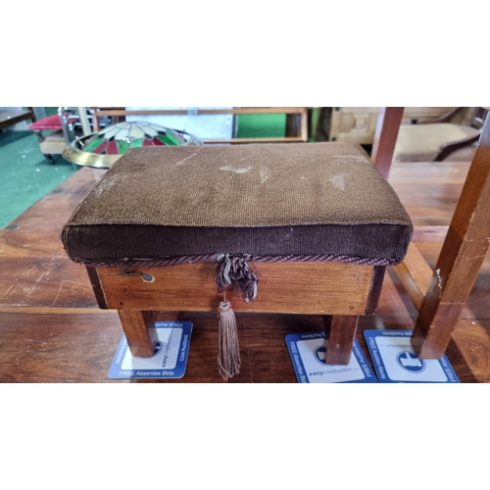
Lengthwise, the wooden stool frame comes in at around 320mm.
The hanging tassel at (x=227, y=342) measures 23mm across.
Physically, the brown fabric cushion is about 336mm in length.
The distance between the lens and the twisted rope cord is 560mm.
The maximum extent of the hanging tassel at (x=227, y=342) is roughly 89mm.
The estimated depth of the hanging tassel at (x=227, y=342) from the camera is 609mm.
